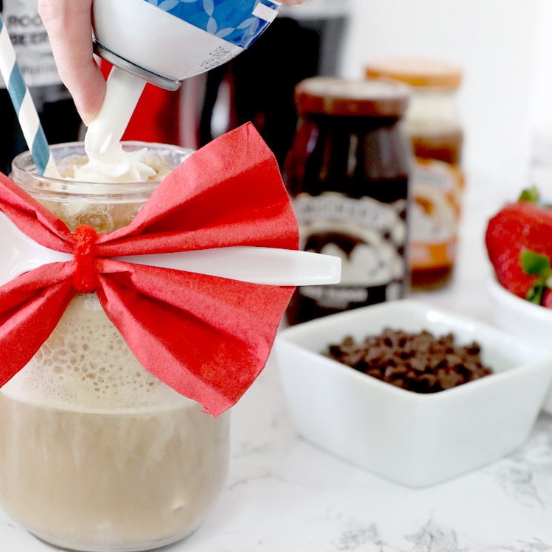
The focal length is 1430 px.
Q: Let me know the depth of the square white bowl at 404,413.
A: Roughly 51.3 cm
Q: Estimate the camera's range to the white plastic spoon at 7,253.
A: Roughly 44.3 cm
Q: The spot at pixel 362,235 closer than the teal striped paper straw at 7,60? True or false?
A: False
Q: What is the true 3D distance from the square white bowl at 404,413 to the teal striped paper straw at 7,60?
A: Roughly 18.7 cm
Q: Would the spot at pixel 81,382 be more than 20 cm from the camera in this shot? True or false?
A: True
